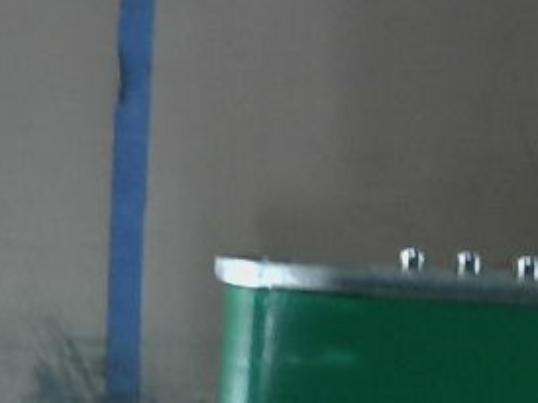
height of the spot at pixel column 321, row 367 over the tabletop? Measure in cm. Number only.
7.5
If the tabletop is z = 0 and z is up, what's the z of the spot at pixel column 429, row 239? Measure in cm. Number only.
0.0
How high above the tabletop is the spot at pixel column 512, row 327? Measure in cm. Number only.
7.4
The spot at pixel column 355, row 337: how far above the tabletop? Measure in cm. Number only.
7.4
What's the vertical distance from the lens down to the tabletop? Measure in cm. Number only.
28.1
